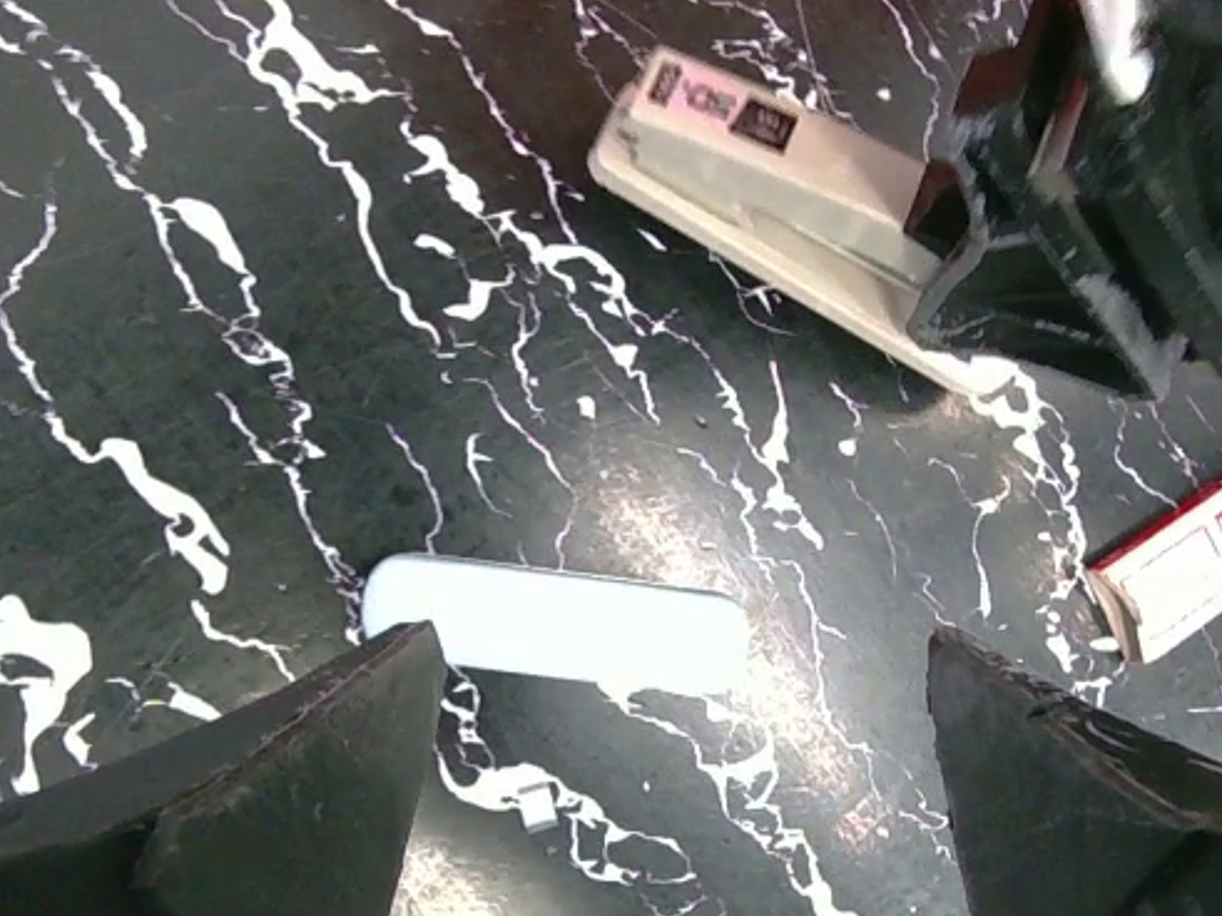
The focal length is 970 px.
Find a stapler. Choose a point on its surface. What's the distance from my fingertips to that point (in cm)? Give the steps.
Where the fingertips would meet: pixel (678, 648), depth ≈ 14.9 cm
Stapler: pixel (775, 165), depth ≈ 26.3 cm
Ahead = object depth − fingertip depth = 26.3 − 14.9 = 11.4 cm
Right of the fingertips ≈ 2.5 cm
Down from the fingertips ≈ -11.6 cm
Distance = √(ahead² + right² + down²) = √(11.4² + 2.5² + (-11.6)²) = 16.5 cm
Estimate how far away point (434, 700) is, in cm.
14.9
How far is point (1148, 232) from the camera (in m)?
0.189
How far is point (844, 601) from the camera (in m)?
0.333
